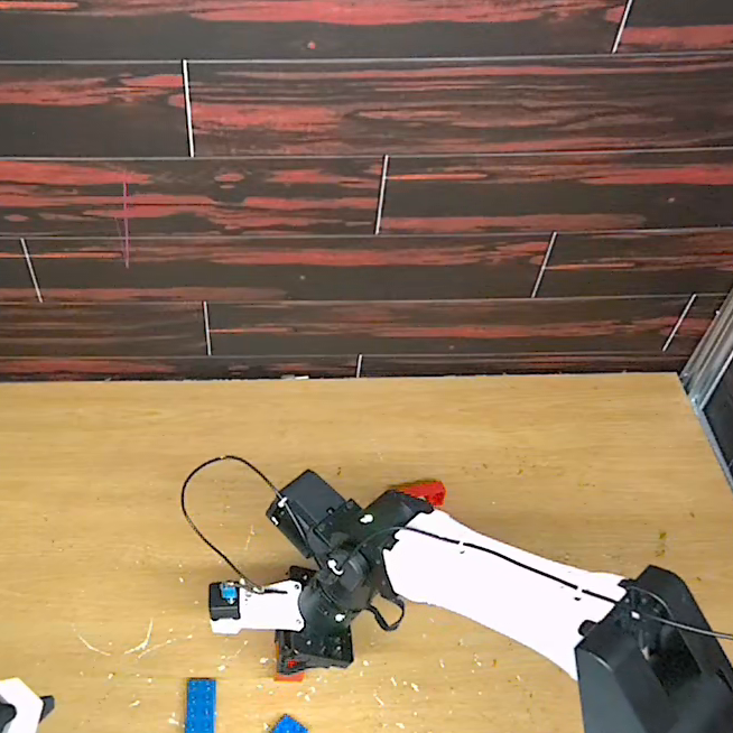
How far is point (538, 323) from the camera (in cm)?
117.2
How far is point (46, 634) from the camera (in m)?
0.985
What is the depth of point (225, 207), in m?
1.002
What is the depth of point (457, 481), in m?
1.121
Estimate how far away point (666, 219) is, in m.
1.025
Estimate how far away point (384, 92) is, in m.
0.894
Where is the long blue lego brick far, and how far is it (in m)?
(198, 717), 0.895 m
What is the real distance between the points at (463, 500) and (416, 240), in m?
0.345
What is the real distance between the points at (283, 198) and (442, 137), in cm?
19.6
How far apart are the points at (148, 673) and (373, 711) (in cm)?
26.1
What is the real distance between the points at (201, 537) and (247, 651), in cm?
21.8
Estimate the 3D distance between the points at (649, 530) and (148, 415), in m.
0.704
